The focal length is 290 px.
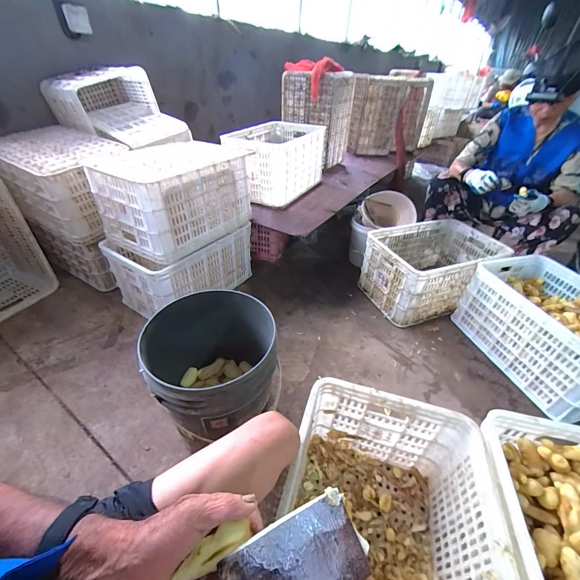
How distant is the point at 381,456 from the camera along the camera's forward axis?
79.5cm

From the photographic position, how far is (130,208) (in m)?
0.965

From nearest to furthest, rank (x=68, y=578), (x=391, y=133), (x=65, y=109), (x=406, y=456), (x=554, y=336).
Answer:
(x=68, y=578) < (x=406, y=456) < (x=554, y=336) < (x=65, y=109) < (x=391, y=133)

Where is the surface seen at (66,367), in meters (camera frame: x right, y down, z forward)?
(-0.792, 0.273, 1.021)

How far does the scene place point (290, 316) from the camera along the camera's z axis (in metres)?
1.258

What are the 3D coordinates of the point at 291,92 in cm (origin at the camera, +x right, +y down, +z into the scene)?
(1.0, -126.9, 184.7)

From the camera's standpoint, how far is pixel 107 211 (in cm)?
104.8

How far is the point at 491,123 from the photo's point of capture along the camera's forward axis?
1.348 meters

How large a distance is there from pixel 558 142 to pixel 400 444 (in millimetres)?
1479

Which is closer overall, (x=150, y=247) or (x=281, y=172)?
(x=150, y=247)

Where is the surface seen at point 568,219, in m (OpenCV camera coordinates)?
(1.098, -0.276, 1.134)

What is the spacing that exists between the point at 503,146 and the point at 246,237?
4.223 ft

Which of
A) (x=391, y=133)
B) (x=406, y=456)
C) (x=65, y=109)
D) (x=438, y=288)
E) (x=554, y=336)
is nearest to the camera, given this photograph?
(x=406, y=456)

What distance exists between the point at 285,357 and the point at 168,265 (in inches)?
21.15

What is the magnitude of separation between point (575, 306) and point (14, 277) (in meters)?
2.414

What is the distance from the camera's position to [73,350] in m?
1.077

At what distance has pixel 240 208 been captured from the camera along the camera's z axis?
4.290 ft

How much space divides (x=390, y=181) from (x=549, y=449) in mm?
2295

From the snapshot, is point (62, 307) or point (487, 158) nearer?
point (62, 307)

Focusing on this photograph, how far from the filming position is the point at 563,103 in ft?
3.538

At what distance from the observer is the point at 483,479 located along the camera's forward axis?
0.537m

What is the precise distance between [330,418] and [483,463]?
1.087 ft

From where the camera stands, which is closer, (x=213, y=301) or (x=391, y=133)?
(x=213, y=301)
